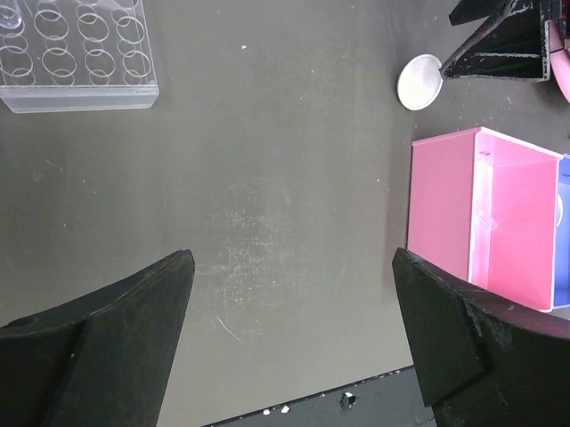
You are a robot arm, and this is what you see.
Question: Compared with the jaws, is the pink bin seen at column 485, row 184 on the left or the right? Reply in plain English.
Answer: Confirmed: right.

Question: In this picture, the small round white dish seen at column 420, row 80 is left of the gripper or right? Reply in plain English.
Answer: I'd say right.

